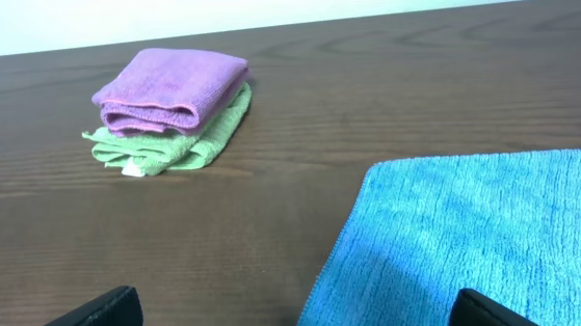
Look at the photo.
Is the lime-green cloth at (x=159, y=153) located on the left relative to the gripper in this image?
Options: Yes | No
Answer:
Yes
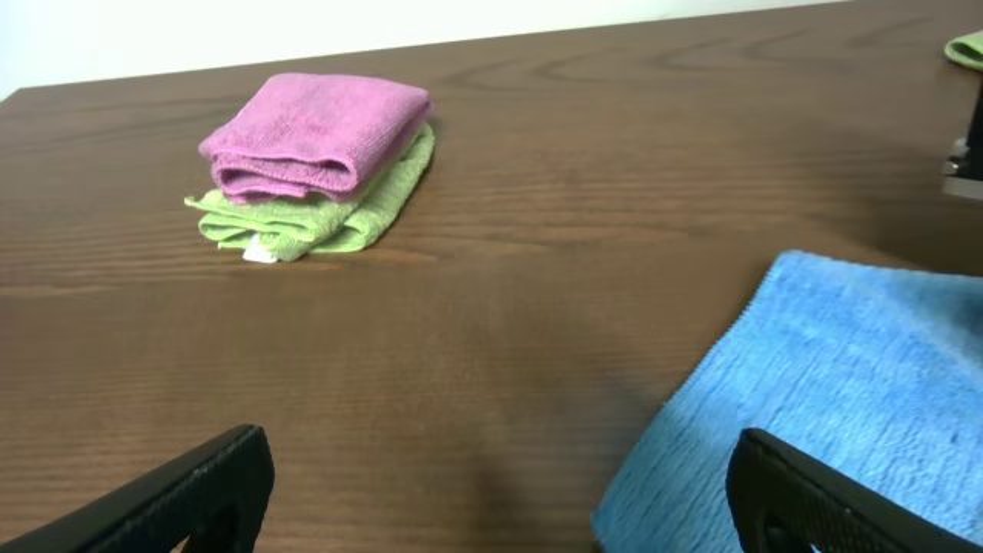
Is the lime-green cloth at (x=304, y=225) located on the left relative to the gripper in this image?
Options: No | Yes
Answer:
Yes
